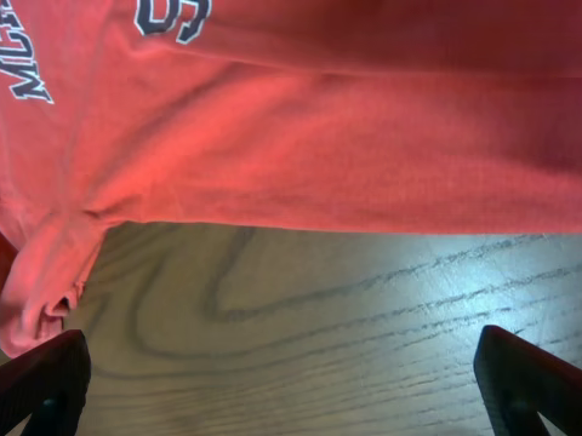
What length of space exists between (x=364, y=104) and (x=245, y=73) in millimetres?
61

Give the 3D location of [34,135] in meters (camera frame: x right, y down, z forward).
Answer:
(-0.191, -0.062, 0.285)

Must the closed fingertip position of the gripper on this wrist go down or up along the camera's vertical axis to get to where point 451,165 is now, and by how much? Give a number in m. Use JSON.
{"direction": "up", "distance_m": 0.055}

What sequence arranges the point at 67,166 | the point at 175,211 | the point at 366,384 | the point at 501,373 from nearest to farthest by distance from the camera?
1. the point at 501,373
2. the point at 366,384
3. the point at 175,211
4. the point at 67,166

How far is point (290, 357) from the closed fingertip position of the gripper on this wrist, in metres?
0.14

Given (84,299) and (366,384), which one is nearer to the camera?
(366,384)

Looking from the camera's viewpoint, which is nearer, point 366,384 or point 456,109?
point 456,109

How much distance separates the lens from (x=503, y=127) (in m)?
0.14

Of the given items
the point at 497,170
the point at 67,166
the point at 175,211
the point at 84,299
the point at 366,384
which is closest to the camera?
the point at 497,170

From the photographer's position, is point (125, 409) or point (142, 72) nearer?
point (142, 72)

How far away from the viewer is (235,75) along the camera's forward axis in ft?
0.62

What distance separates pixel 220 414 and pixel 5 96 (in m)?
0.29

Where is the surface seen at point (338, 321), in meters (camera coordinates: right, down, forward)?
(0.025, 0.053, 0.204)

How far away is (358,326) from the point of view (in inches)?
7.85

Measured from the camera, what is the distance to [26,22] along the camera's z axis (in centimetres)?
25.3

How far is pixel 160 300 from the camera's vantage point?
10.78 inches

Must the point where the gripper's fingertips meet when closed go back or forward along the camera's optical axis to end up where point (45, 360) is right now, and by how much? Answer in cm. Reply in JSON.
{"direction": "back", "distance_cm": 1.8}

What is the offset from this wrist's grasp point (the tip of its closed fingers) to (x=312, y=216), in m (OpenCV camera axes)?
(0.013, -0.035, 0.097)

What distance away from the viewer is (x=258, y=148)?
0.20 metres

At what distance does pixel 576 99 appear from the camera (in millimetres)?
131

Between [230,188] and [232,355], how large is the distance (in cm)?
11.3

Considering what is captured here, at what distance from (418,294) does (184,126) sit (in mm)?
148

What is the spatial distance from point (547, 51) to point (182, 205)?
188 mm

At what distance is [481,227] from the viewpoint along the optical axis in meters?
0.16

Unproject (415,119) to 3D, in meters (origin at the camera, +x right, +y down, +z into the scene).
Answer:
(0.049, -0.039, 0.157)

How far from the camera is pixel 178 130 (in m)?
0.22

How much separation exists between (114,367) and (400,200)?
292mm
